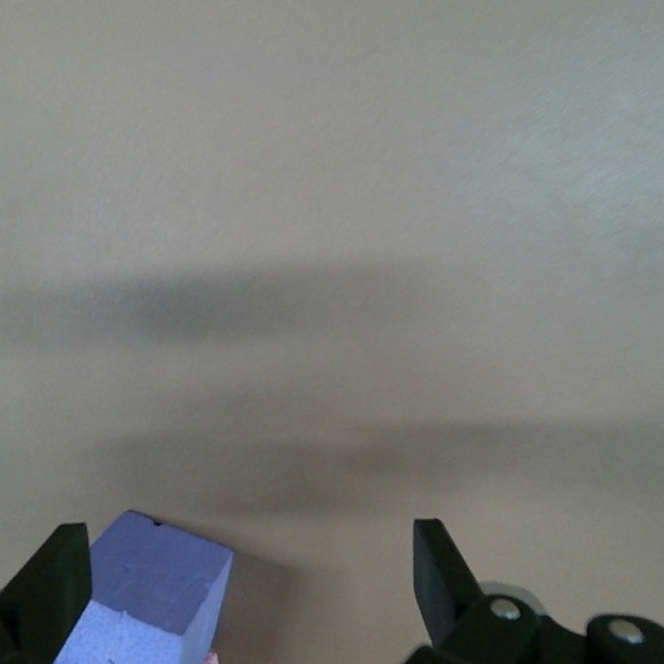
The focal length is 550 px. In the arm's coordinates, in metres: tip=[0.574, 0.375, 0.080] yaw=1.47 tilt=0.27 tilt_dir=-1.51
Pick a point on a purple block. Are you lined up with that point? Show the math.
Purple block: at (161, 576)
Spot straight below the gripper: (312, 435)
Gap right in the image ≈ -0.057 m
Gap up in the image ≈ -0.054 m
Image right, in the arm's axes = (cos(yaw), sin(yaw)) = (cos(1.47), sin(1.47)) = (0.101, 0.995)
Image up, in the arm's axes = (-sin(yaw), cos(yaw)) = (-0.995, 0.101)
Move = gap right × image right + gap up × image up = -0.057 × (0.101, 0.995) + (-0.054) × (-0.995, 0.101) = (0.048, -0.062) m
New position = tip + move = (0.574, 0.375) + (0.048, -0.062) = (0.622, 0.313) m
Length of the move = √(0.048² + (-0.062)²) = 0.078 m
Lined up (within 0.02 m)? 0.078 ≥ 0.02, so no
